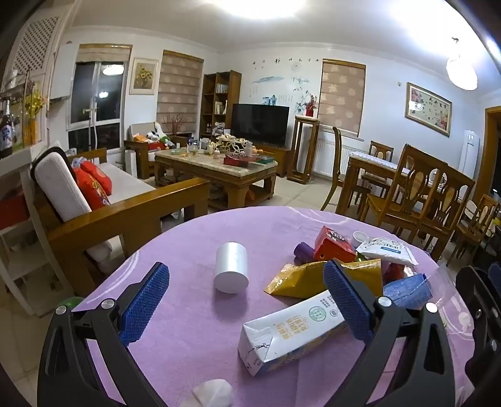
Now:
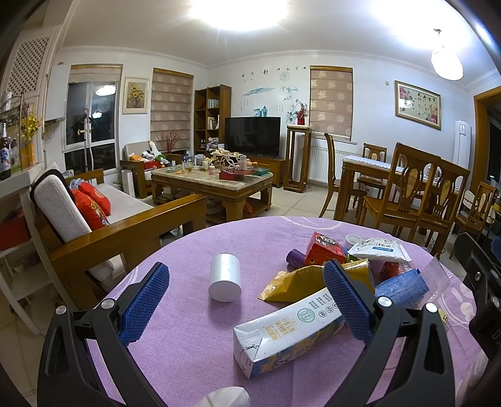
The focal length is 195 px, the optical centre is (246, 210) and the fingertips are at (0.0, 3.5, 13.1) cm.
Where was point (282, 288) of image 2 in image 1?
[290, 282]
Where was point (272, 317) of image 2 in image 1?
[283, 314]
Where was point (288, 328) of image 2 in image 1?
[299, 327]
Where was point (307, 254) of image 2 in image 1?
[317, 248]
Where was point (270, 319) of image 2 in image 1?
[281, 316]
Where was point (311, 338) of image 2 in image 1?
[321, 337]
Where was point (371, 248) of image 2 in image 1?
[379, 248]
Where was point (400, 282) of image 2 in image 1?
[406, 286]
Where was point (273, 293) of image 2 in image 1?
[280, 287]
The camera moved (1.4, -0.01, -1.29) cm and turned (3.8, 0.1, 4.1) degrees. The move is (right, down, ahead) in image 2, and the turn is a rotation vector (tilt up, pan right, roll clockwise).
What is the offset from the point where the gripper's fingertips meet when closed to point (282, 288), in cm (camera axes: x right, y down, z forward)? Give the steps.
Same point in image 1: (290, 282)
Lens distortion: too large to triangulate
Estimated depth ≈ 22.8 cm
Right of the camera ≈ 4.5 cm
Down from the camera ≈ 9.8 cm
From the fingertips = (right, down, depth) - fingertips = (4.5, 9.8, 22.8) - (0.0, 3.5, 13.1) = (4.5, 6.3, 9.7) cm
Between the fingers? no
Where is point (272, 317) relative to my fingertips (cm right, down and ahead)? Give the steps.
Same point in image 1: (283, 314)
Lens distortion: too large to triangulate
Estimated depth ≈ 14.7 cm
Right of the camera ≈ 2.2 cm
Down from the camera ≈ 9.1 cm
From the fingertips = (right, down, depth) - fingertips = (2.2, 9.1, 14.7) - (0.0, 3.5, 13.1) = (2.2, 5.6, 1.6) cm
Between the fingers? no
